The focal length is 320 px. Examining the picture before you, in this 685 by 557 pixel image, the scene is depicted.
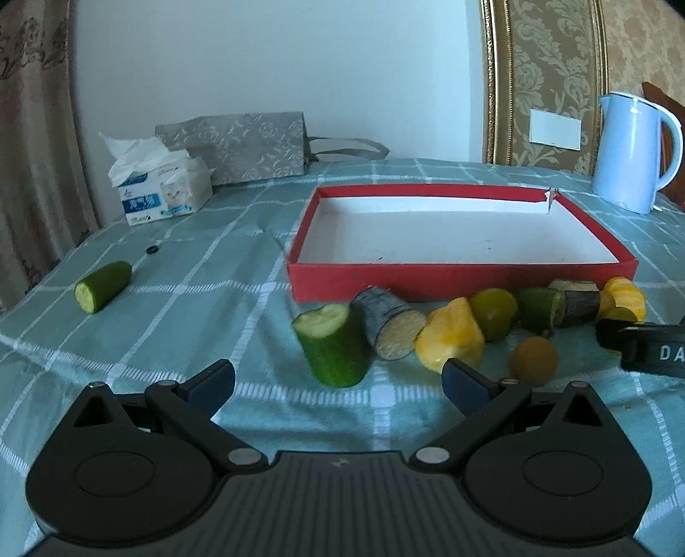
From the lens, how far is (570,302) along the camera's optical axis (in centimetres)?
17.7

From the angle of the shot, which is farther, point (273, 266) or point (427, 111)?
point (427, 111)

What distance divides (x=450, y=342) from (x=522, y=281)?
3.70 inches

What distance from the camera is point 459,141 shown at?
75.6 centimetres

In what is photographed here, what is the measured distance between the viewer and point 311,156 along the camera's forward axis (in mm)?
665

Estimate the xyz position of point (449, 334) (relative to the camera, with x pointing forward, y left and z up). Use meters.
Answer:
(0.168, -0.060, -0.027)

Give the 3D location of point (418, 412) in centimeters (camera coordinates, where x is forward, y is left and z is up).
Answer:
(15.3, -4.0, -6.5)

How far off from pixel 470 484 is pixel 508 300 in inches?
6.32

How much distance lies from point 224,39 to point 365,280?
0.83m

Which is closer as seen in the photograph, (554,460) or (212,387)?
(554,460)

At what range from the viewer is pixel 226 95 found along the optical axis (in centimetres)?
71.4

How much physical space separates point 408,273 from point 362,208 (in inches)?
7.28

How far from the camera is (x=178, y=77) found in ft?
2.22

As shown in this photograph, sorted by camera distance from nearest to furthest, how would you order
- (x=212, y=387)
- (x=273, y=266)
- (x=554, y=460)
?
(x=554, y=460), (x=212, y=387), (x=273, y=266)

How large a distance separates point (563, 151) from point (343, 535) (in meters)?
0.95

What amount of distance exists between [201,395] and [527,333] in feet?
0.66

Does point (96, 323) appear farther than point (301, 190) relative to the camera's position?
No

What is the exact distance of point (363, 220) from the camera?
359 mm

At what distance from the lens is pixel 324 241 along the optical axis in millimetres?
319

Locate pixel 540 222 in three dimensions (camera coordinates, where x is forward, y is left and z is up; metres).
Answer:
(0.342, -0.253, 0.080)

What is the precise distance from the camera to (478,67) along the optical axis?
0.60 metres

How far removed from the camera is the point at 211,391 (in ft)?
0.36

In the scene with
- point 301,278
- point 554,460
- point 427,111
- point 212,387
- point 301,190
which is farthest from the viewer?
point 427,111
